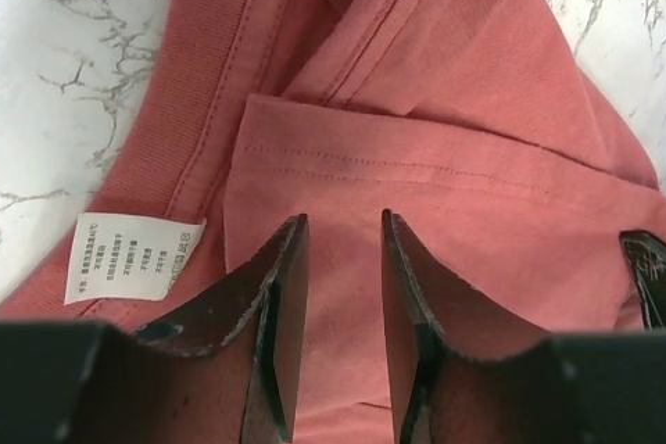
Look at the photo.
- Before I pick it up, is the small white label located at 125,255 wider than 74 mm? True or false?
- False
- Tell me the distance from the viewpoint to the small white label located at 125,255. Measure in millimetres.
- 151 mm
